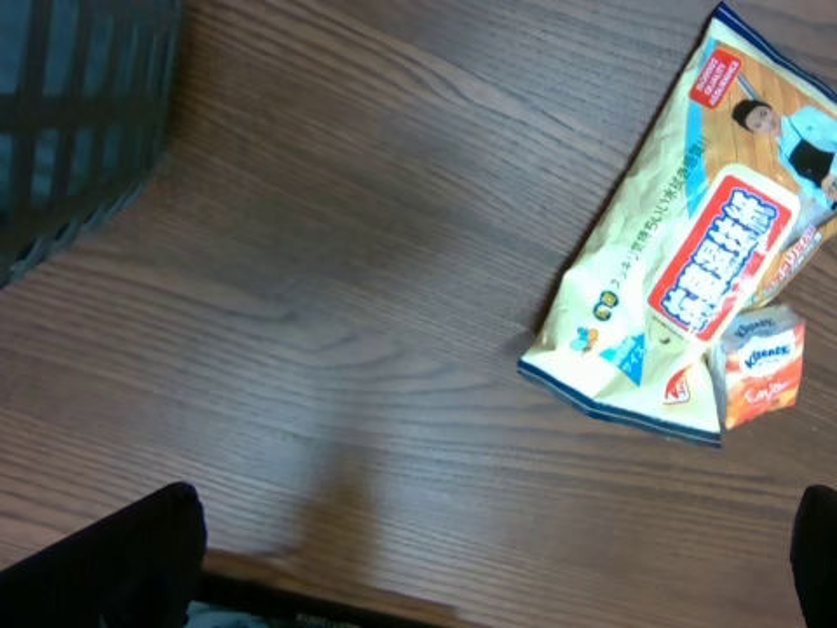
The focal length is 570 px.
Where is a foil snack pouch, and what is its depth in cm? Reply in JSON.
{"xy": [761, 166], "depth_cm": 32.2}
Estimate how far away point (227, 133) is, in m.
0.301
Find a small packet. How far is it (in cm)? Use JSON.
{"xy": [757, 351], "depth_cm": 34.2}
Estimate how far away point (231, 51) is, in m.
0.289
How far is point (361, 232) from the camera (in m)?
0.326
